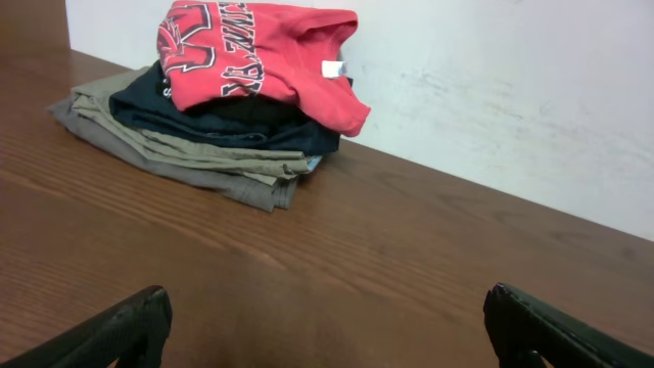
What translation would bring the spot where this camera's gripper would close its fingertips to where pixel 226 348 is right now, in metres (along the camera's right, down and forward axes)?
(-0.075, 0.086, 0.147)

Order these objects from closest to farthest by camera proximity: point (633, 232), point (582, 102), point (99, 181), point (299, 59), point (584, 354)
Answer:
point (584, 354)
point (99, 181)
point (299, 59)
point (582, 102)
point (633, 232)

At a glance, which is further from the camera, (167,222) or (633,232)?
(633,232)

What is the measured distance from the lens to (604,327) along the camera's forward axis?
0.38 metres

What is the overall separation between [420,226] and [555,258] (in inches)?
8.40

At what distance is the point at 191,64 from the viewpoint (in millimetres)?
366

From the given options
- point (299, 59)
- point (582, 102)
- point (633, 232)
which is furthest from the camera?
point (633, 232)

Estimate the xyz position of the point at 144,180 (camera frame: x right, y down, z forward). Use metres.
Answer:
(-0.206, -0.005, 0.369)

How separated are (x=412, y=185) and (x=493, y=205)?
0.15 metres

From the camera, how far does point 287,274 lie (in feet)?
1.04

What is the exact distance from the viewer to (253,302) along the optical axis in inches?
11.05

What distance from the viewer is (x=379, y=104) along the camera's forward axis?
578 mm

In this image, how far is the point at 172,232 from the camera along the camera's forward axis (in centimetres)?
31.8

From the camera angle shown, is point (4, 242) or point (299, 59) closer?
point (4, 242)

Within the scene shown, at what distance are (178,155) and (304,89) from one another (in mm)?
164

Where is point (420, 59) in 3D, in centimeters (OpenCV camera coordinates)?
(14.7, -20.2, 53.4)

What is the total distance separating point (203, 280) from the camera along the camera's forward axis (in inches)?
11.18

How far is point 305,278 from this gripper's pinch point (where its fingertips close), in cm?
23.0

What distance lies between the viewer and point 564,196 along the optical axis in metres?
0.61

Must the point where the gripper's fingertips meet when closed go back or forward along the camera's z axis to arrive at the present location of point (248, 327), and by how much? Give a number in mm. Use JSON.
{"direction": "forward", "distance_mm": 165}

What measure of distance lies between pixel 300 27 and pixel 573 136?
48.1cm

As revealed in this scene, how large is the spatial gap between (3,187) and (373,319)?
14.33 inches

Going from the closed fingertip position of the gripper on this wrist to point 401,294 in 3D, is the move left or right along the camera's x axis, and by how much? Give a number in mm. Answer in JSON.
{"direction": "right", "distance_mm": 73}

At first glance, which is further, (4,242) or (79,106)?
(79,106)

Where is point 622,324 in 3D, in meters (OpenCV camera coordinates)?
(0.351, 0.167, 0.393)

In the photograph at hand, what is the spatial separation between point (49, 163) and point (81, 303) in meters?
0.19

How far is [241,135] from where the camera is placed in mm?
391
